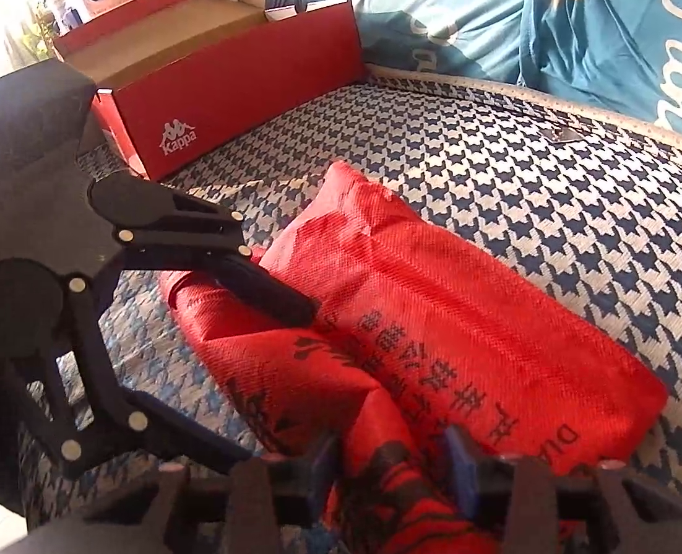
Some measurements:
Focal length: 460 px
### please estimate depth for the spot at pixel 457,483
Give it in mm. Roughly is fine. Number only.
99

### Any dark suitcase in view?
No.

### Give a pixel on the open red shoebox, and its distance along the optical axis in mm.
233,86, 478 mm

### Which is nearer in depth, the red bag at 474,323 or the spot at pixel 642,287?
red bag at 474,323

